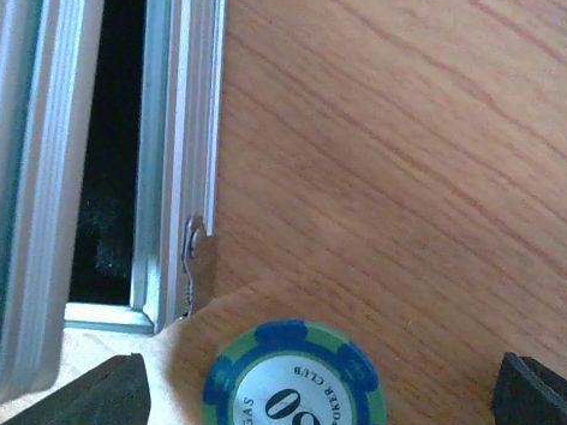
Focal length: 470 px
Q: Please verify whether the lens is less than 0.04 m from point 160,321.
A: no
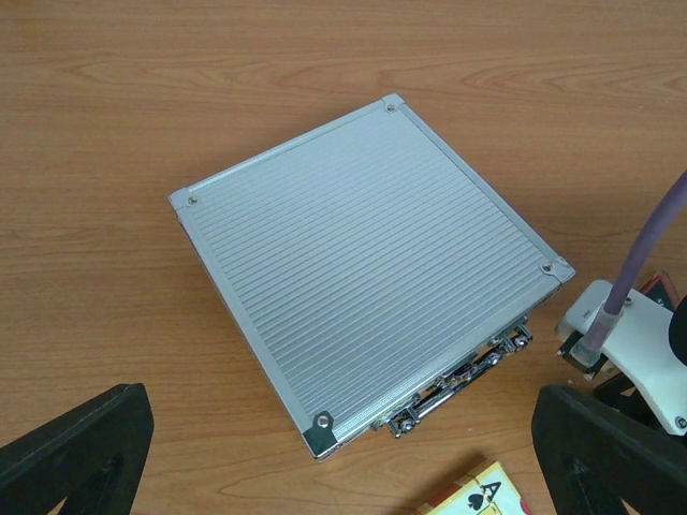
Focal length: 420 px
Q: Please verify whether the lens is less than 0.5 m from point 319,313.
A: yes
